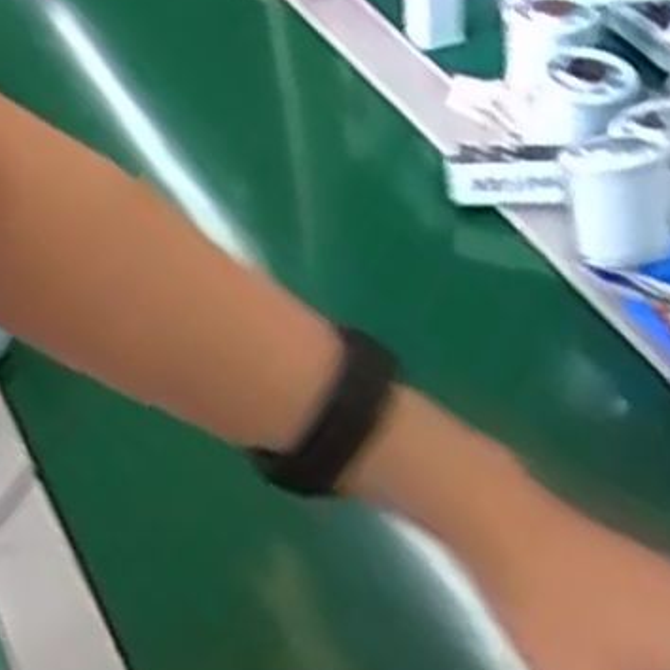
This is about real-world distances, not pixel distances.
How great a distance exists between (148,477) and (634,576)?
2.160 ft

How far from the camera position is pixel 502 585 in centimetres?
48.4

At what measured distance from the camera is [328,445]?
0.483 m

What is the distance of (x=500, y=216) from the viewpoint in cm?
78.9

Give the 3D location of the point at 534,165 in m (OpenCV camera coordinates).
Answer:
(0.109, -0.092, 0.746)

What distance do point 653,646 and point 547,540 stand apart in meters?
0.053

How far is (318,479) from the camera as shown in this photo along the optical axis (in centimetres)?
48.3

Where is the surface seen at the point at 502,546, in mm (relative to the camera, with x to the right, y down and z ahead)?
(59, 74, 478)

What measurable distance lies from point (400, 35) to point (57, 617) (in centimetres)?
49.2

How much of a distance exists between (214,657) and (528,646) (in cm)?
60.0

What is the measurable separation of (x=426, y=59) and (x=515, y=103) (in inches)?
3.76

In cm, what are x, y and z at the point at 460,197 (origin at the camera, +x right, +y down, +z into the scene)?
(7.3, -8.0, 80.0)

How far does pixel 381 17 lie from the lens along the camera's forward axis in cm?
95.8

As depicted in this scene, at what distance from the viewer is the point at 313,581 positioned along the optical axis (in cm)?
106.8

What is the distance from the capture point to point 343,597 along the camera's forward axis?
3.481 feet

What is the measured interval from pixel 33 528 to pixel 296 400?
226mm

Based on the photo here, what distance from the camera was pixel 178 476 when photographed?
1.089 meters

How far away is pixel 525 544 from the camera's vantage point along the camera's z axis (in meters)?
0.476
